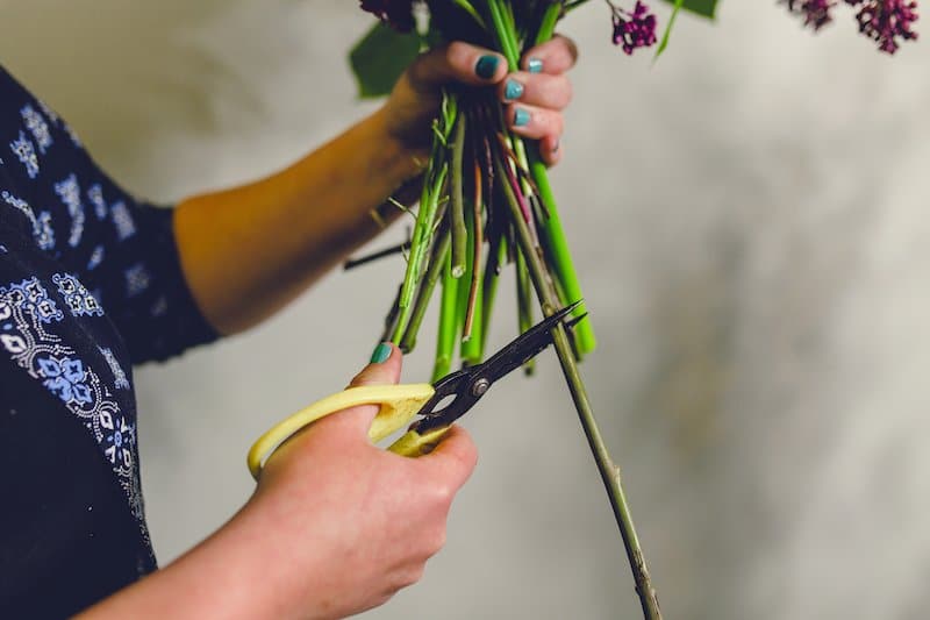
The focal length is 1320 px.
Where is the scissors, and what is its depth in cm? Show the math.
Location: (416, 399)
Edges: (247, 462), (584, 315)
Apparent span = √((584 − 247)² + (462 − 315)²) = 368 px
True span ≈ 17.5 cm
Distance = focal length × true span / apparent span = 1320 × 17.5 / 368 = 62.8 cm
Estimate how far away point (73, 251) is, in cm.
79.9
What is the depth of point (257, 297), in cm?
87.1
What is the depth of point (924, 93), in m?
0.916
